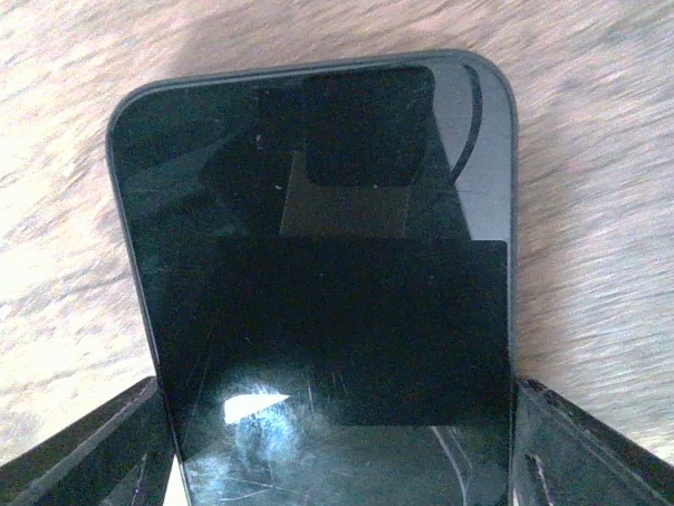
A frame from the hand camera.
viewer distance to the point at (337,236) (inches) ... 3.0
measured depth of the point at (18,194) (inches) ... 4.0
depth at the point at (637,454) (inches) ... 2.5
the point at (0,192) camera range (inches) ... 4.0
